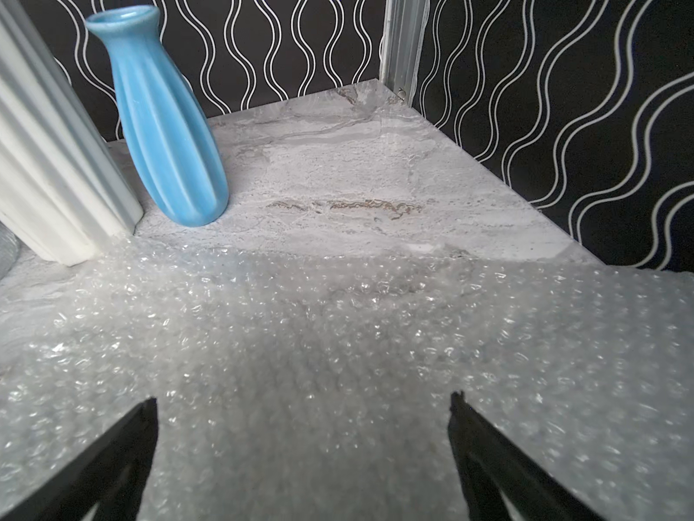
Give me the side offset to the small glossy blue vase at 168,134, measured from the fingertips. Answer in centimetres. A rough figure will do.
Should be 9 centimetres left.
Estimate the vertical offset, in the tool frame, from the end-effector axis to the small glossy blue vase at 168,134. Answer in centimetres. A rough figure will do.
Shift 7 centimetres up.
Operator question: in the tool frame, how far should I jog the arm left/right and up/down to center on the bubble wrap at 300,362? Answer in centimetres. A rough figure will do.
It's 1 centimetre left and 3 centimetres down.
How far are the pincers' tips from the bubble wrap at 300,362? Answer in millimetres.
67 millimetres from the fingertips.
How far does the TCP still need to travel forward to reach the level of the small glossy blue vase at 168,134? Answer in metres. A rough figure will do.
0.13 metres from the fingertips.
